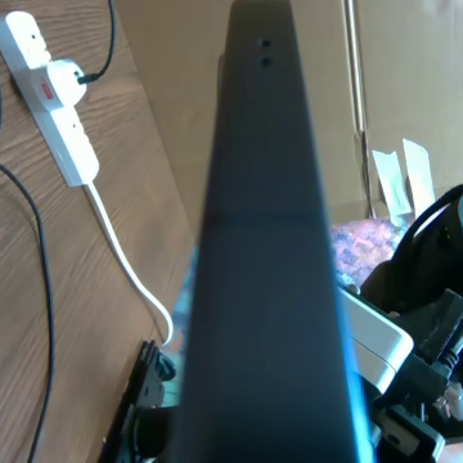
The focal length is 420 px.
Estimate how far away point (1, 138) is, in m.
0.44
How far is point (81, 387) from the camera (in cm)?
50.4
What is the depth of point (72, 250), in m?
0.53
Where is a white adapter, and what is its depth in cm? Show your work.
Location: (44, 76)
Opposite edges: (28, 107), (77, 82)
Apparent size = sqrt((77 - 28)**2 + (107 - 82)**2) = 55 px
True size ~ 6.5 cm
Distance = focal length * true size / apparent size = 420 * 6.5 / 55 = 49.6 cm
